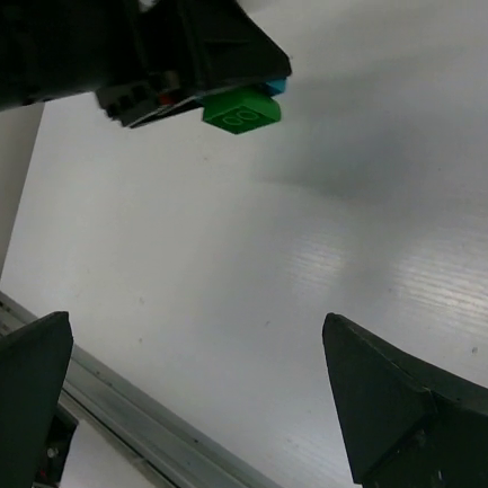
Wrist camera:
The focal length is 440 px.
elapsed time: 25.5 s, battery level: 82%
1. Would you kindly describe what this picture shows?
A black robot gripper near the top holds a small green toy brick above a pale, smooth surface, with more dark gripper parts at the lower edges and a grey strip at the lower left.
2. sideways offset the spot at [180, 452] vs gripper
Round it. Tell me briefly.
Estimate: 2 centimeters left.
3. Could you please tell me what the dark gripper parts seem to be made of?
They seem to be made of black plastic.
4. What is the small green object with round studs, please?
A toy building brick
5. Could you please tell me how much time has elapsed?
The elapsed time is 25.5 s.
